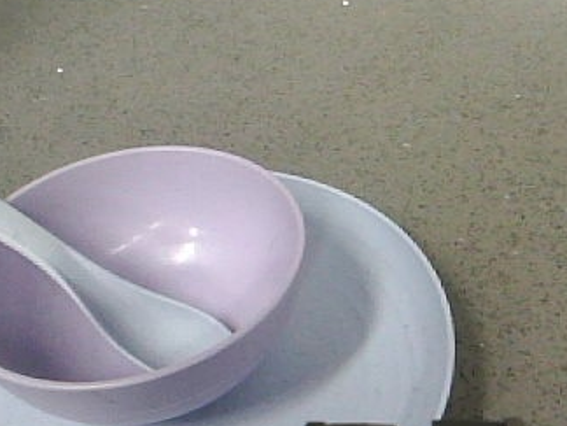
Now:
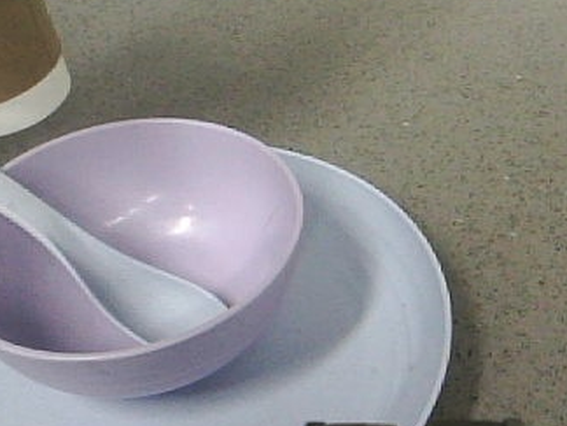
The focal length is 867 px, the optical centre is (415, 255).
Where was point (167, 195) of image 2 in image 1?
[169, 221]
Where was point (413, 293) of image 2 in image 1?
[416, 314]
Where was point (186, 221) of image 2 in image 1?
[189, 248]
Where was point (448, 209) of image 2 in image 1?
[450, 229]
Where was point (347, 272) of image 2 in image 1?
[350, 294]
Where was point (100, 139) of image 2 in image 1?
[103, 168]
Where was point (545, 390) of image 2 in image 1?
[549, 408]
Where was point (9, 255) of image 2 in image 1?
[14, 285]
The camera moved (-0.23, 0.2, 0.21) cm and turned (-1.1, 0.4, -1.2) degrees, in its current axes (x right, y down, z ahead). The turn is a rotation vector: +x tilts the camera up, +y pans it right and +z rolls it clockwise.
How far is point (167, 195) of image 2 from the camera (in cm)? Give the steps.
In image 1: (169, 221)
Lens distortion: small
With the camera's turn undone = (169, 221) rotated by (1.1, -0.4, 1.2) degrees = (163, 199)
Shift in x = 163 - 167 = -4 px, too small to triangulate
Depth: about 39.0 cm
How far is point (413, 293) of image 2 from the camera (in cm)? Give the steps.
In image 1: (416, 314)
Lens distortion: small
With the camera's turn undone = (416, 314) rotated by (1.1, -0.4, 1.2) degrees = (409, 297)
Shift in x = 409 - 413 = -4 px, too small to triangulate
Depth: about 37.0 cm
